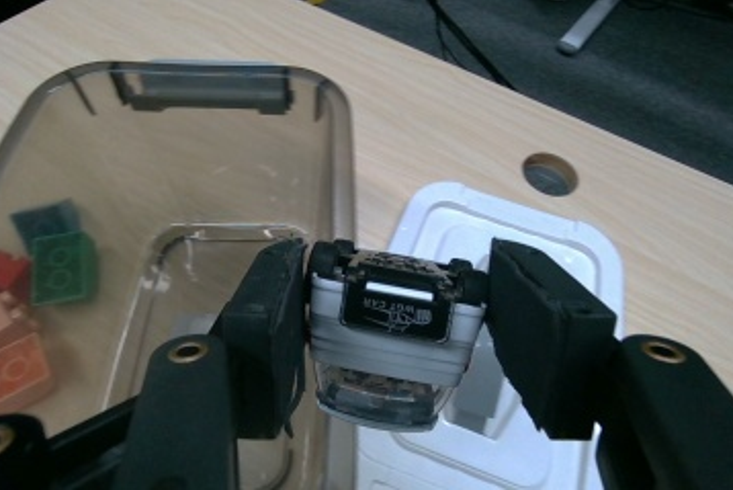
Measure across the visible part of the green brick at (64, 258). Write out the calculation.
Physical size: about 3.7 cm
Edges: (64, 234), (64, 302)
Size in pixels = 302 - 234 = 68 px
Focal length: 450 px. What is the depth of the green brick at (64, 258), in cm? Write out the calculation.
Depth = focal length * physical size / size in pixels = 450 * 3.7 / 68 = 24.5 cm
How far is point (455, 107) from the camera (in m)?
0.43
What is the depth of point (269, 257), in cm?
9.2
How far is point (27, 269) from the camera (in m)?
0.21
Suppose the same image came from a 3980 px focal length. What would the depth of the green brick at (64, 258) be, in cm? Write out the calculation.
Depth = focal length * physical size / size in pixels = 3980 * 3.7 / 68 = 216.6 cm
